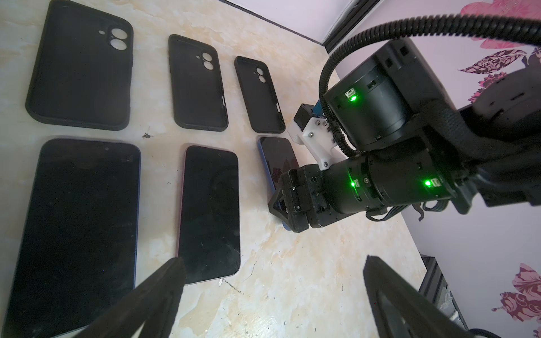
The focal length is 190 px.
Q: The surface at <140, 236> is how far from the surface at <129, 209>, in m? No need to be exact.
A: 0.03m.
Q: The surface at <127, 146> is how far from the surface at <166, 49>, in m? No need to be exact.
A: 0.16m.
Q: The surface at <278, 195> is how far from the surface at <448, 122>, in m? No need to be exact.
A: 0.18m.
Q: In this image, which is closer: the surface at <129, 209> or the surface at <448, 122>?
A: The surface at <448, 122>.
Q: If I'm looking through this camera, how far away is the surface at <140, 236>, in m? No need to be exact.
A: 0.19m.
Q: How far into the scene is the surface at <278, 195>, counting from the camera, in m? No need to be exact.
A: 0.25m.
